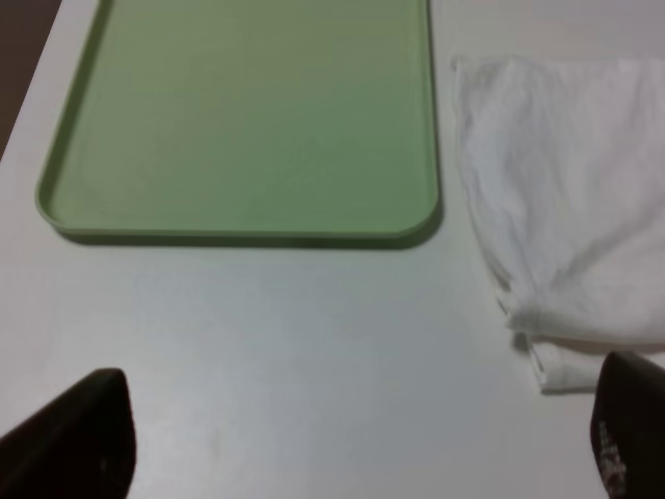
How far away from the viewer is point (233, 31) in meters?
0.480

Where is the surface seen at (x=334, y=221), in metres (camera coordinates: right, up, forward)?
(-0.004, 0.020, 0.393)

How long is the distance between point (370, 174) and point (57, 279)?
7.95 inches

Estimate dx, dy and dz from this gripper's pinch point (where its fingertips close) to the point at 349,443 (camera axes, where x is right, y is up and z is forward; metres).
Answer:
(0.001, -0.067, 0.203)

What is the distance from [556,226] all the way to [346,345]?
0.142 metres

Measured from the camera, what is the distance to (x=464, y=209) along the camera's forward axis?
395 mm

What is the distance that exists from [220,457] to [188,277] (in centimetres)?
10.9

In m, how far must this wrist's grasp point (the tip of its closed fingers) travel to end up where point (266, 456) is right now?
0.218

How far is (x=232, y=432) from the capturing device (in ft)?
1.085

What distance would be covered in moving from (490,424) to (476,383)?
0.074ft

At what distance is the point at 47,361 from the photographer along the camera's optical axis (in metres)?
0.352

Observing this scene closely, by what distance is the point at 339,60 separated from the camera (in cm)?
46.2

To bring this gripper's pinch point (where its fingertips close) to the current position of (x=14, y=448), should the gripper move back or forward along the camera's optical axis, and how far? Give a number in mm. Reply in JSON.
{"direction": "back", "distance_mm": 31}

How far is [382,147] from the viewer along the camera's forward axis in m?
0.421

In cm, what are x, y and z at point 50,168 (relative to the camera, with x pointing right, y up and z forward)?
(-18.8, 5.6, 41.3)

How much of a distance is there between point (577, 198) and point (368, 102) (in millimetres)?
154

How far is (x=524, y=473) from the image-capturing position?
0.321m

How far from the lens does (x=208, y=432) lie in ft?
1.086

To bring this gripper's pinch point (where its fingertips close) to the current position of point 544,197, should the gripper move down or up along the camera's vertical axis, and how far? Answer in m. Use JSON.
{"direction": "up", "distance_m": 0.065}

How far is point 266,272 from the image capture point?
378 mm

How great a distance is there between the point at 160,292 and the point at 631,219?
284mm

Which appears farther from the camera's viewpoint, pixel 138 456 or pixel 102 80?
pixel 102 80

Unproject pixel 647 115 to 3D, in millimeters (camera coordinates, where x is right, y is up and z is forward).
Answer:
(199, 90, 413)

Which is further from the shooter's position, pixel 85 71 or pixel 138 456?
pixel 85 71
